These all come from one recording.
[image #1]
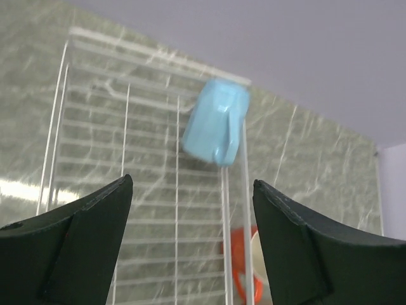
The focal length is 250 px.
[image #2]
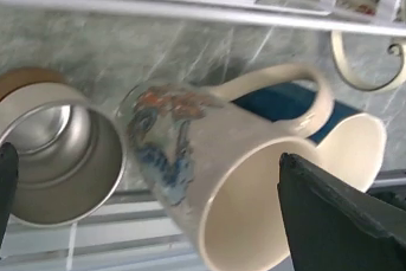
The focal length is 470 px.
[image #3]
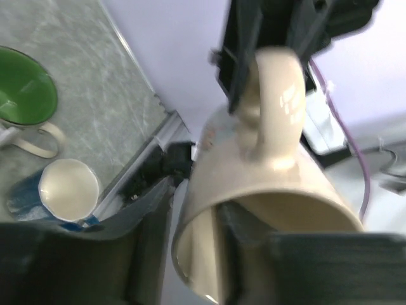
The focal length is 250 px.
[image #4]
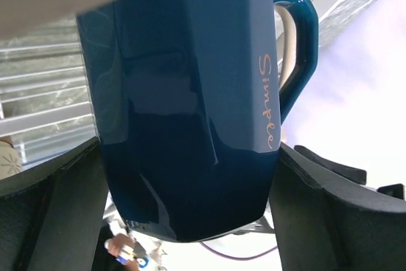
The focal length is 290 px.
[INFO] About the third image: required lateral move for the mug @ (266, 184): right
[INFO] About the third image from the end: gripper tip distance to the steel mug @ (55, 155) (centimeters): 18
